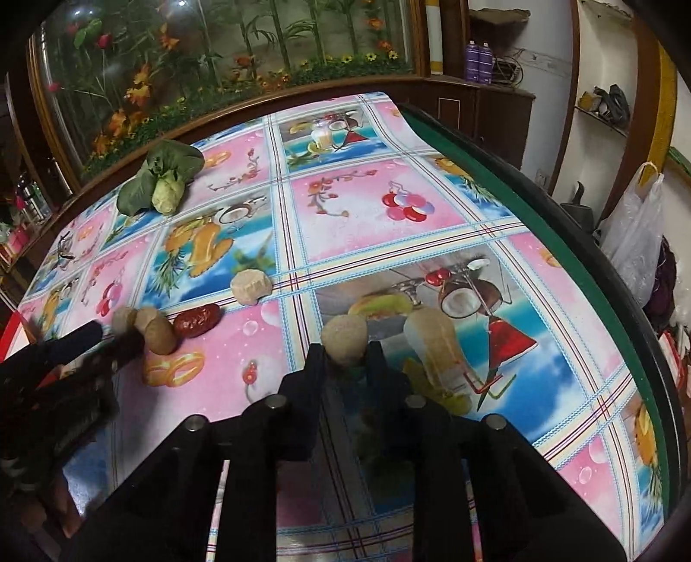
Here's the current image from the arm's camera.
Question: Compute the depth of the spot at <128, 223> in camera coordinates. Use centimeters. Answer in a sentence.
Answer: The range from the camera to the spot at <128, 223> is 26.7 centimeters.

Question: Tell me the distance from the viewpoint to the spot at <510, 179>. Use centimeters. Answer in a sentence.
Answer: The spot at <510, 179> is at a depth of 20.1 centimeters.

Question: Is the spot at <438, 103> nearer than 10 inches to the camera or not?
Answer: no

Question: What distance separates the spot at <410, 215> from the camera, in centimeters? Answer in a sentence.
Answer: The camera is separated from the spot at <410, 215> by 18.6 centimeters.

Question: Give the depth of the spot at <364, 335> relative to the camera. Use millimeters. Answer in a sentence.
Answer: Measured from the camera, the spot at <364, 335> is 112 millimeters away.

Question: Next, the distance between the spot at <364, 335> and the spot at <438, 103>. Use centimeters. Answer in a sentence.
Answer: The spot at <364, 335> and the spot at <438, 103> sit about 119.6 centimeters from each other.

